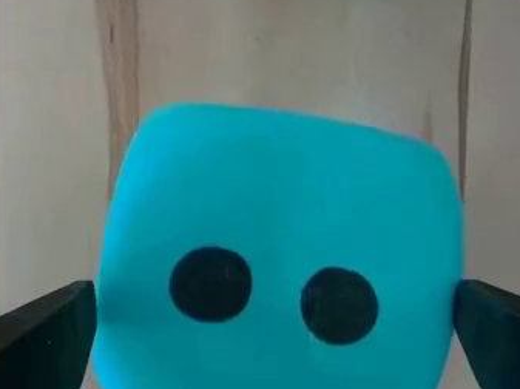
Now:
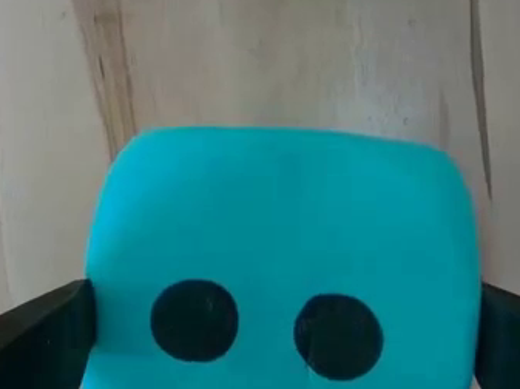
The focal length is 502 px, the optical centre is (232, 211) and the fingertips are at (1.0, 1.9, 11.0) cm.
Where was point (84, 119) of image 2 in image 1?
[88, 81]
